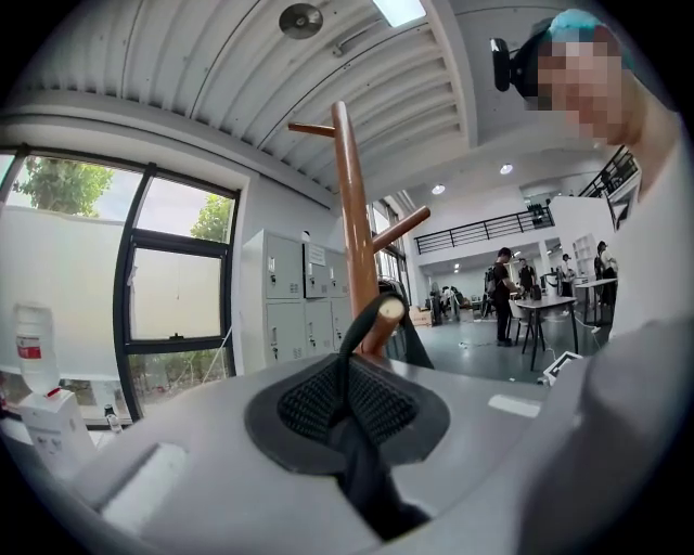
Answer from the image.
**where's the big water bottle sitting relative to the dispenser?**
The water bottle is upside down on top of the white dispenser.

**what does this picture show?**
A fisheye gripper view of a wooden peg stand with dark fabric hanging on it, in a bright, high-ceilinged workspace with lockers and people in the background.

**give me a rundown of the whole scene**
A wooden stand with angled pegs is right in front of the gripper, with dark fabric looped over the nearest peg. Behind it are grey lockers, with large windows and a water dispenser to the left. On the right, a person with a blurred face is close to the camera, and several people are around tables further back in the open room.

**Please determine whether point 252,302 is closer to the camera than the short peg seen at 389,318. Reply YES or NO.**
NO.

